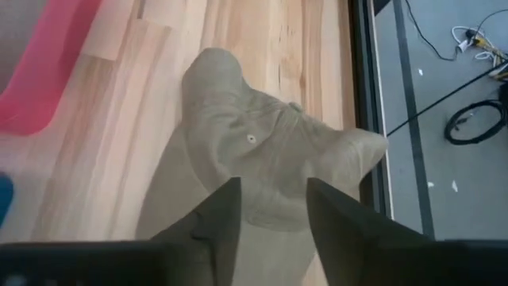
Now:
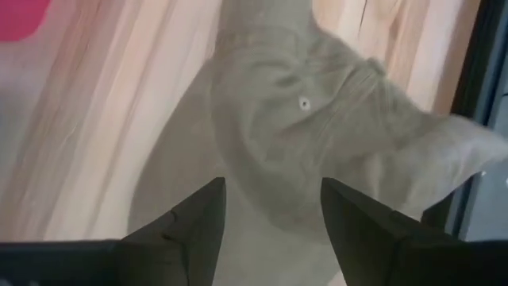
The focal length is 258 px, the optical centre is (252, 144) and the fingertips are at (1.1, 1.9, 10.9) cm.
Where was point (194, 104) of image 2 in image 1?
[174, 154]
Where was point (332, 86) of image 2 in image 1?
[268, 124]
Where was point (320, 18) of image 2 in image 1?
[251, 83]
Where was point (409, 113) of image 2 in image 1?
[325, 132]
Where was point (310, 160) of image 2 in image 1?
[265, 177]
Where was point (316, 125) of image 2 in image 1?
[264, 152]
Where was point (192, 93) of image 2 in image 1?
[171, 146]
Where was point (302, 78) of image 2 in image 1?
[246, 122]
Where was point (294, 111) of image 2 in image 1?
[245, 144]
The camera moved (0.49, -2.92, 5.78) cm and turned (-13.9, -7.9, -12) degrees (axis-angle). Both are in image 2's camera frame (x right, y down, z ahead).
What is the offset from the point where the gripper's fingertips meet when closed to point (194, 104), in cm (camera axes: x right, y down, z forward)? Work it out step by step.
Match in image 1: (174, 154)
Lens distortion: small
With the camera's turn undone = (174, 154) rotated by (13.9, 7.9, 12) degrees = (216, 79)
Disparity in y = 79 − 104 = -25 px
Pixels from centre = 79 − 144 = -65 px
Depth = (focal length × move down − pixels from centre × move ahead) ÷ disparity = (258 × (-2.92) − (-65) × 5.78) ÷ (-25) = (-753.36 − (-375.7)) ÷ (-25) = -377.66 ÷ (-25) = 15.1 cm
Right of the camera = (x − centre x) × depth ÷ focal length = (194 − 252) × 15.1 ÷ 258 = -3.4 cm
Down from the camera = (y − centre y) × depth ÷ focal length = (104 − 144) × 15.1 ÷ 258 = -2.3 cm
Offset = (right, down, depth) − fingertips = (-3.4, -2.3, 15.1) − (1.1, 1.9, 10.9) = (-4.5, -4.2, 4.2) cm
Would closing now pinch that exact spot? no
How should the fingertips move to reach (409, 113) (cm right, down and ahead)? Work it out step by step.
Match in image 1: (325, 132)
Lens distortion: small
With the camera's turn undone = (325, 132) rotated by (13.9, 7.9, 12) degrees = (376, 86)
Disparity in x = 376 − 409 = -33 px
Pixels from centre = 376 − 252 = 124 px
Depth = (focal length × move right − pixels from centre × move ahead) ÷ disparity = (258 × 0.49 − 124 × 5.78) ÷ (-33) = (126.42 − 716.72) ÷ (-33) = -590.3 ÷ (-33) = 17.9 cm
Right of the camera = (x − centre x) × depth ÷ focal length = (409 − 252) × 17.9 ÷ 258 = 10.9 cm
Down from the camera = (y − centre y) × depth ÷ focal length = (113 − 144) × 17.9 ÷ 258 = -2.2 cm
Offset = (right, down, depth) − fingertips = (10.9, -2.2, 17.9) − (1.1, 1.9, 10.9) = (9.8, -4.1, 7.0) cm
Would closing now pinch that exact spot? no
